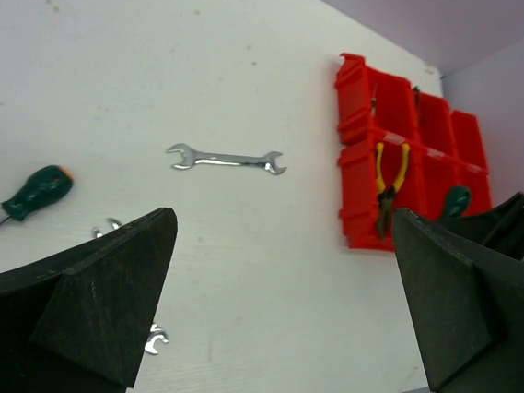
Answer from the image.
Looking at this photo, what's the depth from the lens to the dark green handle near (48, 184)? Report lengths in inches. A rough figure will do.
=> 13 inches
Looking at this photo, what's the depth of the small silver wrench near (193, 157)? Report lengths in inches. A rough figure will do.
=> 18 inches
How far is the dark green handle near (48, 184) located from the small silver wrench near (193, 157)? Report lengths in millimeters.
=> 163 millimeters
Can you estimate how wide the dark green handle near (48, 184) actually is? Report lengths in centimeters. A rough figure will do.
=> 3 centimeters
